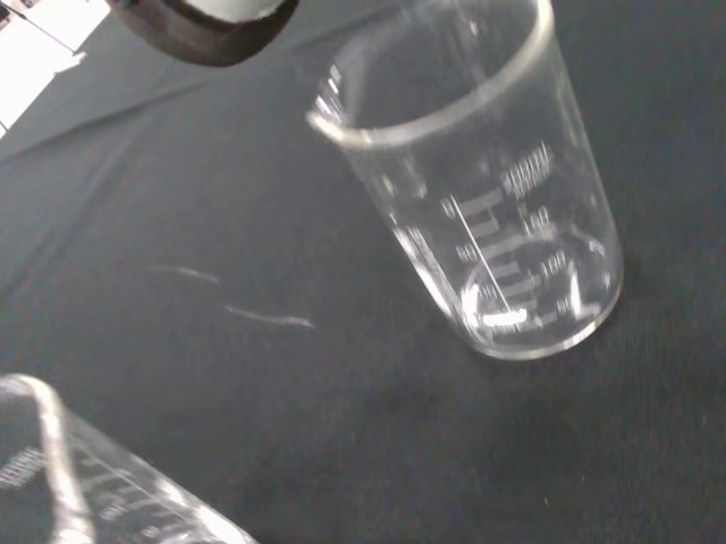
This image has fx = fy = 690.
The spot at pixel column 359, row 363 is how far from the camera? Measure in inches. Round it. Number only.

11

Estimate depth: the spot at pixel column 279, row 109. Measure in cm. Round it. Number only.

47

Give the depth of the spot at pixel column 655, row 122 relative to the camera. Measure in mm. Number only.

287

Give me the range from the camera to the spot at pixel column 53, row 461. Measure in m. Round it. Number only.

0.16

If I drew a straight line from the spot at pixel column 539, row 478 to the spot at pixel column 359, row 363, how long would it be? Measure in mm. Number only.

90

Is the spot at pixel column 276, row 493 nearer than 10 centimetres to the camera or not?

nope

